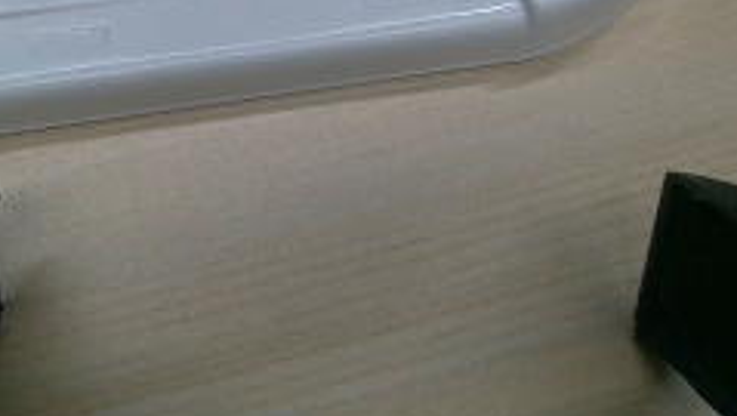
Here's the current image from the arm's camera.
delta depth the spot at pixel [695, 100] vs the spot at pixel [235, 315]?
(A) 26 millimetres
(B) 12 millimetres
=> (A)
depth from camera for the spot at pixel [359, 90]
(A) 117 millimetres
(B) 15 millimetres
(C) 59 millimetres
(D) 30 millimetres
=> (A)
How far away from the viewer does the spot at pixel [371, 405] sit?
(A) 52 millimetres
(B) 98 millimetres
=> (B)
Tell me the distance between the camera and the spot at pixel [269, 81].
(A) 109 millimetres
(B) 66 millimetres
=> (A)
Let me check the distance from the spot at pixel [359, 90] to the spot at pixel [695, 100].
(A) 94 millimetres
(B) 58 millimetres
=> (B)
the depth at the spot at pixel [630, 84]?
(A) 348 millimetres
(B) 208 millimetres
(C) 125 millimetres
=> (C)
